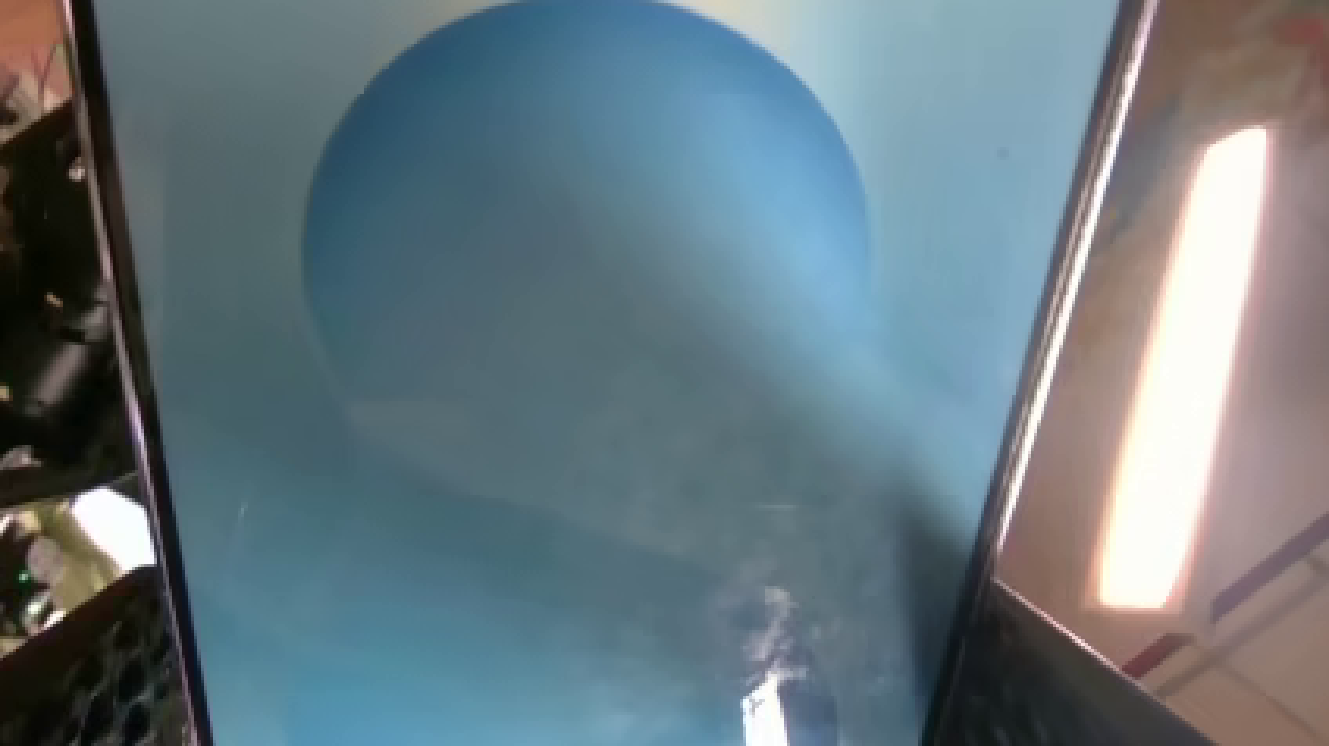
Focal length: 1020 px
**After a horizontal flip of the image, would the long light at x=1195, y=333 sit on the right side of the phone at x=609, y=1?**
no

**If the image's left-right axis were reversed, which side of the phone at x=609, y=1 would the long light at x=1195, y=333 be on: left or right?**
left

**With equal real widths, which would appear wider in the image: the phone at x=609, y=1 or the long light at x=1195, y=333?**
the phone

